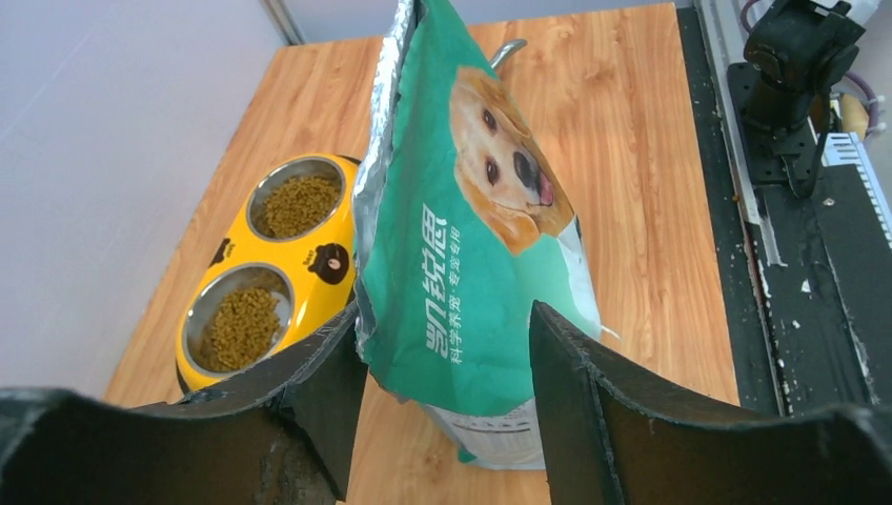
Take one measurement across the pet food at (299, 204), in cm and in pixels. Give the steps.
Actual span ≈ 11.7 cm
Endpoints: (262, 233), (331, 180)
Span in pixels = sqrt((331 - 262)^2 + (233 - 180)^2) = 87 px
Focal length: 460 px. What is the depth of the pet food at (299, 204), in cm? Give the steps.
Depth = focal length * actual span / span in pixels = 460 * 11.7 / 87 = 61.9 cm
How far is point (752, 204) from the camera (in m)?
0.50
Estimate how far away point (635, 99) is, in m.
0.61
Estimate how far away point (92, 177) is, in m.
0.54
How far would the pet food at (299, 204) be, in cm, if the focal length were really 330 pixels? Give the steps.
Depth = focal length * actual span / span in pixels = 330 * 11.7 / 87 = 44.4 cm
